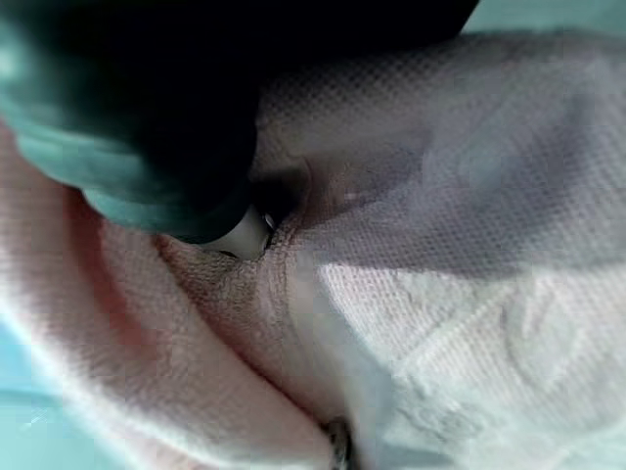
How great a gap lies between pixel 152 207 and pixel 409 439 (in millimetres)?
144

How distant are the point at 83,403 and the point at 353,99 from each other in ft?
0.390

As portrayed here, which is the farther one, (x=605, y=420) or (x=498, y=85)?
(x=605, y=420)

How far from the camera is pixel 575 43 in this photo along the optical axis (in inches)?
3.21

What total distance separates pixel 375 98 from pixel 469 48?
3.0 centimetres

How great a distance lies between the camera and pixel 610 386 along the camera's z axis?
0.372ft

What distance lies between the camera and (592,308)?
106mm

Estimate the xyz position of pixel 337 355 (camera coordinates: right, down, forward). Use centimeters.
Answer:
(1.6, 4.0, 11.6)

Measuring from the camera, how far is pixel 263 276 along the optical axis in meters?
0.094

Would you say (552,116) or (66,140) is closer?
(66,140)

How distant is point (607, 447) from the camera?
12.2 cm

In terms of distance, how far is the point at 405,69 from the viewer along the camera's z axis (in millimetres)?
89

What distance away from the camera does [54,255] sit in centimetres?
9.6

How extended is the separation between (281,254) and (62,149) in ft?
0.182

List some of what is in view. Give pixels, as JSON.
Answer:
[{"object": "towel", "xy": [469, 245]}]

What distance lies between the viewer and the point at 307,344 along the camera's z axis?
0.371 feet

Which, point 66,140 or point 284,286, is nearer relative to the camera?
point 66,140

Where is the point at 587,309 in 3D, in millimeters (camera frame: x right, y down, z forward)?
(100, 21, 106)
